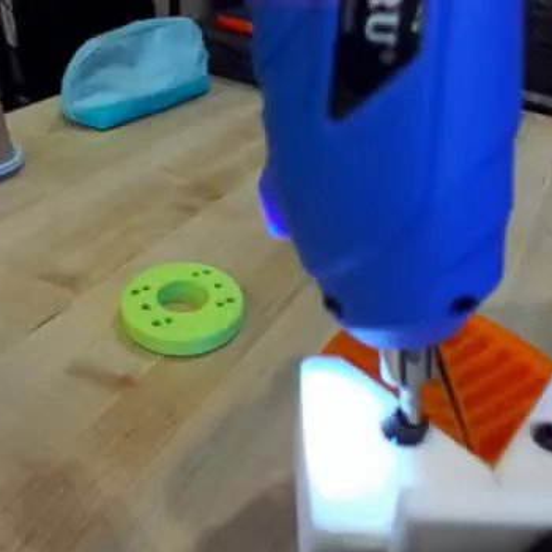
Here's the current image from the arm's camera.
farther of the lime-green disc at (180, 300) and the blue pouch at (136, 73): blue pouch
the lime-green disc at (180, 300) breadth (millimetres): 86
